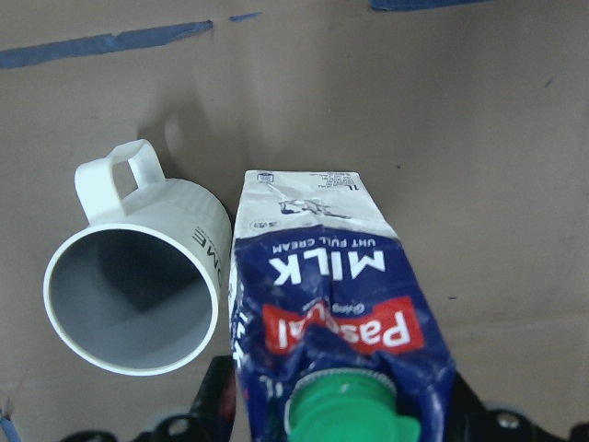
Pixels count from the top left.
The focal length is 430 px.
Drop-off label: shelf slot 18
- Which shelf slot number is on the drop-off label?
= The drop-off label says shelf slot 18.
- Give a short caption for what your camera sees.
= Milk carton beside a white mug
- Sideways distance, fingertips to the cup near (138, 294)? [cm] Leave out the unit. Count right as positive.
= -10.9
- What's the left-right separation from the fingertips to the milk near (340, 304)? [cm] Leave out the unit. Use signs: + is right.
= +0.3
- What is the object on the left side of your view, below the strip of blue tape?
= A white mug
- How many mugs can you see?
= I can see one mug.
